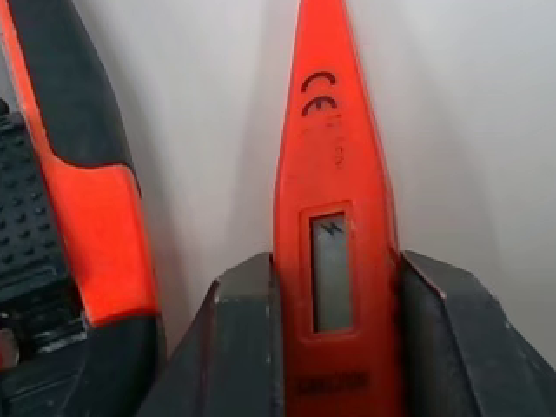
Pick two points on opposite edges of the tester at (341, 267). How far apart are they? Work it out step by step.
Actual size ≈ 1.6 cm
Edge pixels: (275, 270), (398, 266)
Apparent size = sqrt((398 - 275)^2 + (270 - 266)^2) = 123 px
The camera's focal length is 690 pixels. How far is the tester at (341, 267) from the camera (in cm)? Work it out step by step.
Distance = focal length * actual size / apparent size = 690 * 1.6 / 123 = 9.0 cm
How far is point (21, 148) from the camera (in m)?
0.10
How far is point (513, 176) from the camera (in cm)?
10.5
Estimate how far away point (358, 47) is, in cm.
11.5
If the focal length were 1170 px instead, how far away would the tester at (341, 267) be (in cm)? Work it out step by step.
Distance = focal length * actual size / apparent size = 1170 * 1.6 / 123 = 15.2 cm
